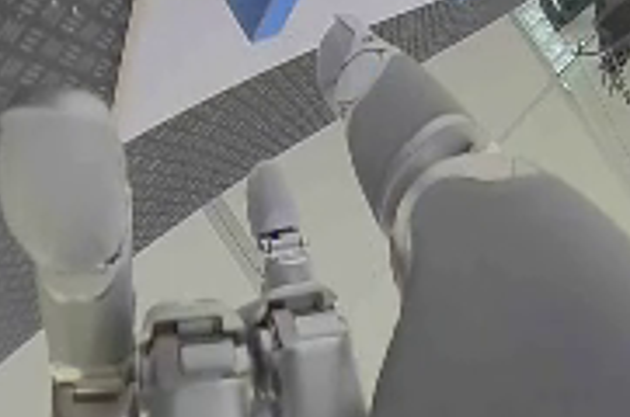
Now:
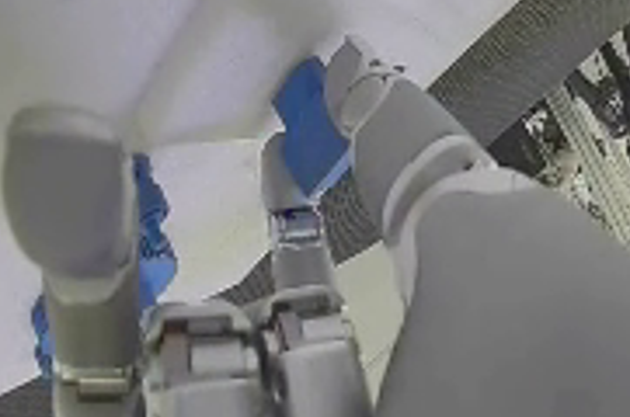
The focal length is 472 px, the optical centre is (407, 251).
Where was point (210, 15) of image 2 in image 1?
out of view
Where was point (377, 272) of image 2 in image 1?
[506, 47]
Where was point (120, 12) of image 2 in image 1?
out of view
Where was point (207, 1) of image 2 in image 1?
out of view
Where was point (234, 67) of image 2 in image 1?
out of view
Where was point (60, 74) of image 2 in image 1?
out of view
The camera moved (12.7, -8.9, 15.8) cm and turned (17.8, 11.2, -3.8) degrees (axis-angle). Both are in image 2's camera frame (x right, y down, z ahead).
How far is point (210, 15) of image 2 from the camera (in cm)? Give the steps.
In image 1: out of view, so can't triangulate
Depth by eye ≈ 9.5 cm
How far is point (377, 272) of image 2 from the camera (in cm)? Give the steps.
In image 1: (506, 47)
Lens distortion: too large to triangulate
Depth by eye ≈ 139.0 cm
